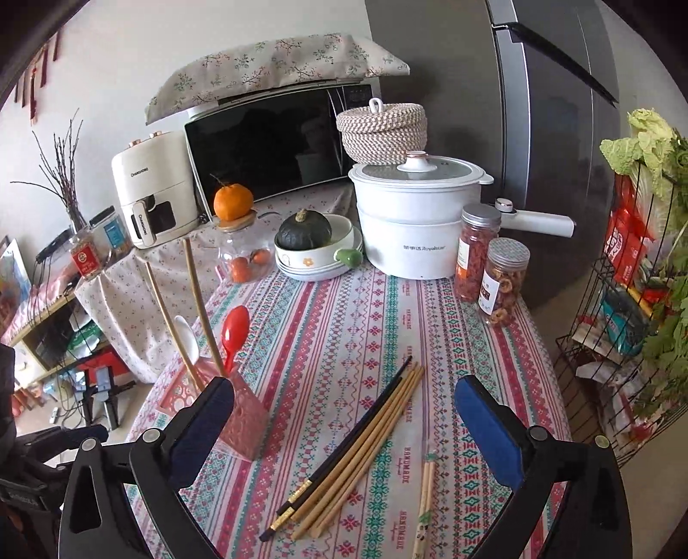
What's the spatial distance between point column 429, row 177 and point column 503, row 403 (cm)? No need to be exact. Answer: roughly 33 cm
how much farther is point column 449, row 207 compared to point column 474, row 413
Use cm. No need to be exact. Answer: roughly 25 cm
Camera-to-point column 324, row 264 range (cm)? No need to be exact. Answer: roughly 45 cm
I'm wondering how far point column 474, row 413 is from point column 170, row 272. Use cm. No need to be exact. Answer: roughly 75 cm
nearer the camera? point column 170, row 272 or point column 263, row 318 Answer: point column 263, row 318
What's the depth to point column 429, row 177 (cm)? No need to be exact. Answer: roughly 35 cm
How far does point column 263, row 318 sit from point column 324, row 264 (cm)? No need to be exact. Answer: roughly 14 cm
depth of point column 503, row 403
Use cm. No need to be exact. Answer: roughly 25 cm
